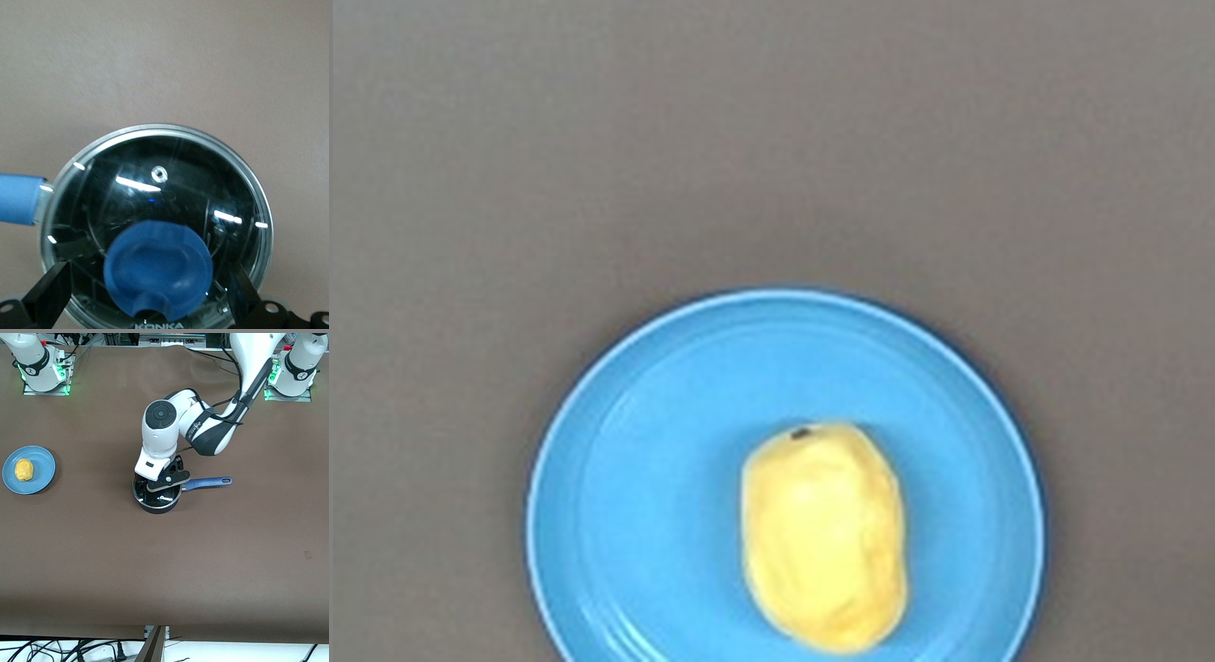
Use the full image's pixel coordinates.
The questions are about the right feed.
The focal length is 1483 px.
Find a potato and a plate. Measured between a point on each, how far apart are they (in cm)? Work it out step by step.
Potato: pixel (819, 538), depth ≈ 54.2 cm
Plate: pixel (617, 545), depth ≈ 58.7 cm
Difference in the image plane ≈ 8.3 cm
Depth difference = 58.7 - 54.2 = 4.5 cm
Distance = √(difference in the image plane² + depth difference²) = √(8.3² + 4.5²) = 9.4 cm
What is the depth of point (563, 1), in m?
0.551
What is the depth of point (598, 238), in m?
0.570
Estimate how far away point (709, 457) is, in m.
0.581
